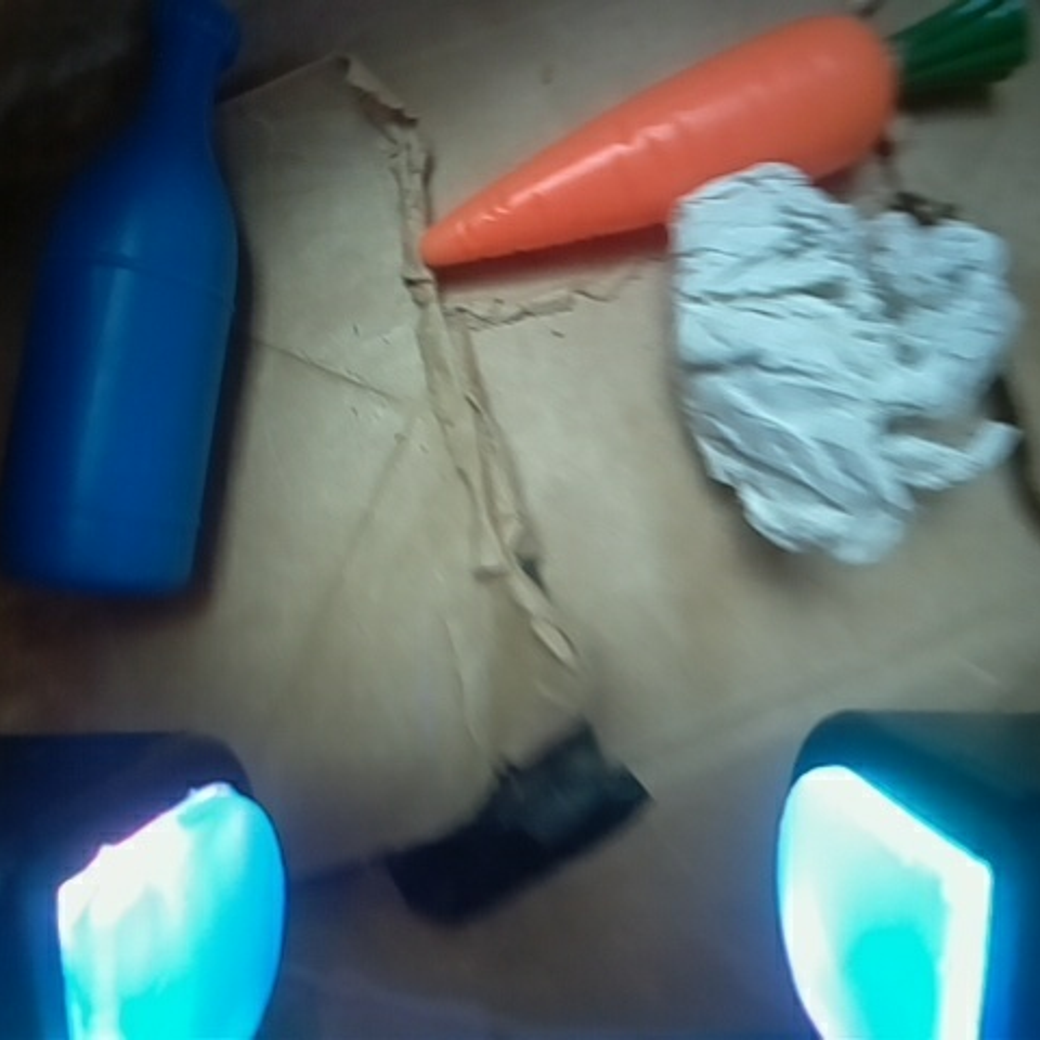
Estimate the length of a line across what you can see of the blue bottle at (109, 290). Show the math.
Actual size ~ 3.3 cm
Endpoints: (39, 279), (232, 309)
Apparent size = sqrt((232 - 39)**2 + (309 - 279)**2) = 195 px
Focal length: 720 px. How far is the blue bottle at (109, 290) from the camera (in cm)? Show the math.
Depth = focal length * actual size / apparent size = 720 * 3.3 / 195 = 12.2 cm
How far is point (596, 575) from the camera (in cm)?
14.2
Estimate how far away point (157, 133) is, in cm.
12.5
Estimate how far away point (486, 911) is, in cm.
12.9
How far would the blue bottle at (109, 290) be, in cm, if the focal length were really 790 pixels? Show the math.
Depth = focal length * actual size / apparent size = 790 * 3.3 / 195 = 13.4 cm
